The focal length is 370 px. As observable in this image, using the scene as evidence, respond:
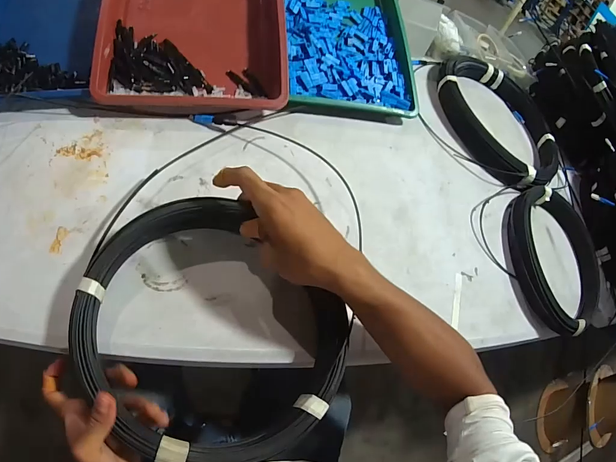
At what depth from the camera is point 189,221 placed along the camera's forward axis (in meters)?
0.345

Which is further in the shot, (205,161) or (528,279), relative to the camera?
(528,279)

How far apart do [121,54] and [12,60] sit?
0.184 m

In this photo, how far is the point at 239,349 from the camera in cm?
34.7

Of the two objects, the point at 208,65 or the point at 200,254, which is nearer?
the point at 200,254

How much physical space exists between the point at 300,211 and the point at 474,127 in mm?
449

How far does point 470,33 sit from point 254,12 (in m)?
0.525

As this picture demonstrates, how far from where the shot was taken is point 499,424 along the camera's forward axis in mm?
276

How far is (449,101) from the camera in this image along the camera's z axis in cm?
62.0

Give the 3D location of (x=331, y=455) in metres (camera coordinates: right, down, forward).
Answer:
(0.056, 0.319, 0.465)

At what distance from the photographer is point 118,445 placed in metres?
0.269

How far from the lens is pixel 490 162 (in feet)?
1.976

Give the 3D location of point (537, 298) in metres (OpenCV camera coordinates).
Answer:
(0.361, 0.095, 0.479)

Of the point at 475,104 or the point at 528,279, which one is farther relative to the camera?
the point at 475,104

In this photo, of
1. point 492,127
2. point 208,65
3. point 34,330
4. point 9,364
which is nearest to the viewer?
point 34,330

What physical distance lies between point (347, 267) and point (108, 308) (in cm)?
23.7

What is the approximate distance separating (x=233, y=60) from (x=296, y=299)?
35.7 centimetres

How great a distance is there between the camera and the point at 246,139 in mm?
474

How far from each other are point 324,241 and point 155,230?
0.159 metres

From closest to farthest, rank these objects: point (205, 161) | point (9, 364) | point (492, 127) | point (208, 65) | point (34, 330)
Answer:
point (34, 330), point (205, 161), point (208, 65), point (492, 127), point (9, 364)

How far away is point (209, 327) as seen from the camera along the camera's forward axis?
34.9 centimetres

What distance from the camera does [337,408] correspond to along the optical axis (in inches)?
19.94

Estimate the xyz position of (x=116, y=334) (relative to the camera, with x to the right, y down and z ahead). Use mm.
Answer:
(-182, 104, 315)
